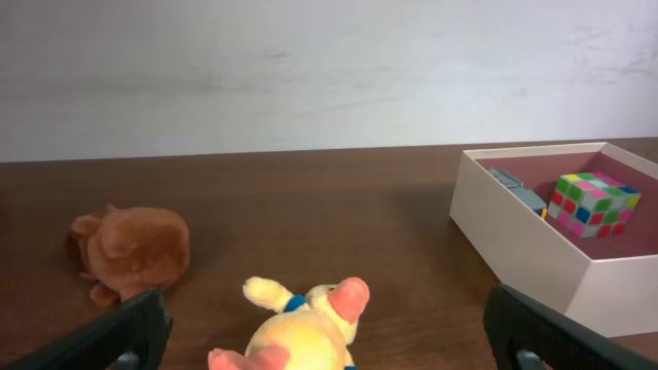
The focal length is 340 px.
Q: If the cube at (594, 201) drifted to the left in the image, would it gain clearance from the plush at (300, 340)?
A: no
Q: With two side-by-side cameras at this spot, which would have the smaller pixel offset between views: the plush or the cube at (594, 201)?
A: the cube
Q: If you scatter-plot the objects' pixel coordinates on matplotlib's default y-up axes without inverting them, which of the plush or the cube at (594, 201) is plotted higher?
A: the plush
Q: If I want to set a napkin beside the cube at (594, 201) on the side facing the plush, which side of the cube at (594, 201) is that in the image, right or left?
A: left
